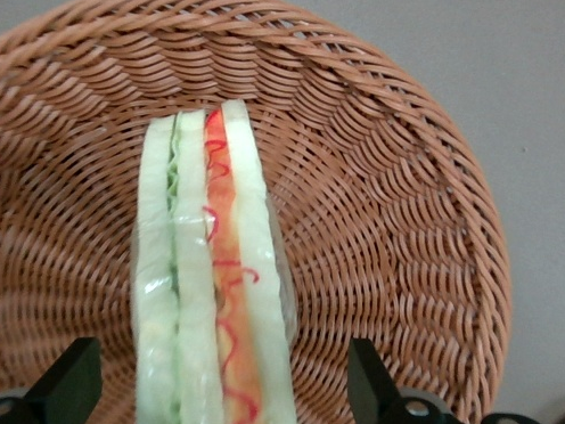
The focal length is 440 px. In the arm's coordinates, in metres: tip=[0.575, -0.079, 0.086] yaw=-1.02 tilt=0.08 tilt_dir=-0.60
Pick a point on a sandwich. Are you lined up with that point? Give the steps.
Sandwich: at (213, 302)
Spot straight below the gripper: (227, 348)
Error right in the picture ≈ -0.004 m
Error up in the picture ≈ 0.024 m
Picture right, in the arm's axes = (cos(yaw), sin(yaw)) = (cos(-1.02), sin(-1.02)) = (0.523, -0.852)
Picture up, in the arm's axes = (-sin(yaw), cos(yaw)) = (0.852, 0.523)
Move = error right · picture right + error up · picture up = -0.004 · (0.523, -0.852) + 0.024 · (0.852, 0.523) = (0.018, 0.016) m
Target = tip + move = (0.575, -0.079) + (0.018, 0.016) = (0.593, -0.063) m
Distance to move = √(0.018² + 0.016²) = 0.024 m
Lined up (within 0.02 m)? 0.024 ≥ 0.02, so no
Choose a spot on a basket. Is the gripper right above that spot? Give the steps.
Basket: at (394, 212)
Spot straight below the gripper: (227, 348)
Error right in the picture ≈ 0.087 m
Error up in the picture ≈ 0.039 m
Picture right, in the arm's axes = (cos(yaw), sin(yaw)) = (cos(-1.02), sin(-1.02)) = (0.523, -0.852)
Picture up, in the arm's axes = (-sin(yaw), cos(yaw)) = (0.852, 0.523)
Move = error right · picture right + error up · picture up = 0.087 · (0.523, -0.852) + 0.039 · (0.852, 0.523) = (0.079, -0.054) m
Target = tip + move = (0.575, -0.079) + (0.079, -0.054) = (0.654, -0.133) m
Distance to move = √(0.079² + (-0.054)²) = 0.096 m
Lined up (within 0.02 m)? 0.096 ≥ 0.02, so no
